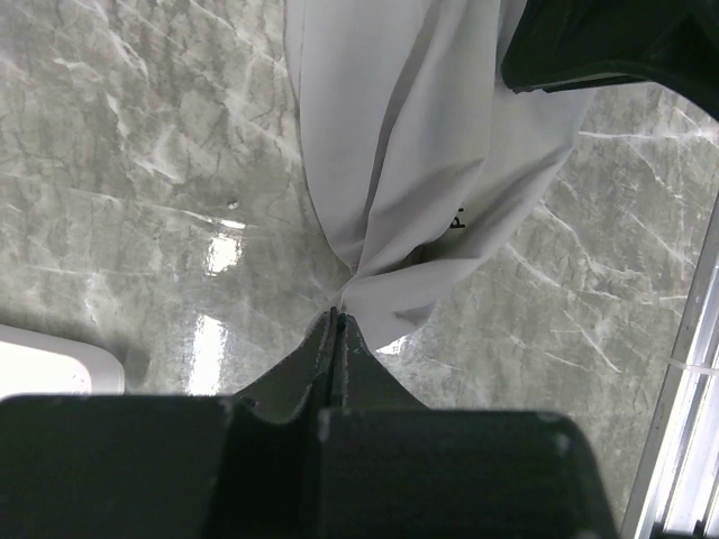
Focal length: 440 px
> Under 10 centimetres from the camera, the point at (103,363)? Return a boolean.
false
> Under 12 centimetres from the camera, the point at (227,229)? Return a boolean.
false
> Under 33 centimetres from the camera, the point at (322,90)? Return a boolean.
true
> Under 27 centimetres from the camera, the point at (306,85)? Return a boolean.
true
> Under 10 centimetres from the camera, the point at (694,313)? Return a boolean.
false
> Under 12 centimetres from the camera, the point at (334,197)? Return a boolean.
false
